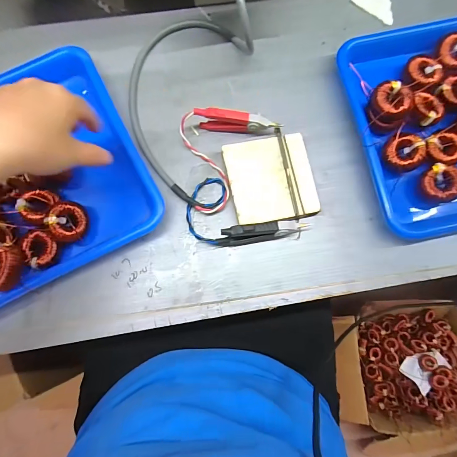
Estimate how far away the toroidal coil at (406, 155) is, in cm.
33.7
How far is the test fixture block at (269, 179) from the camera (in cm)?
35.0
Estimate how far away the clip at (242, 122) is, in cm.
35.3
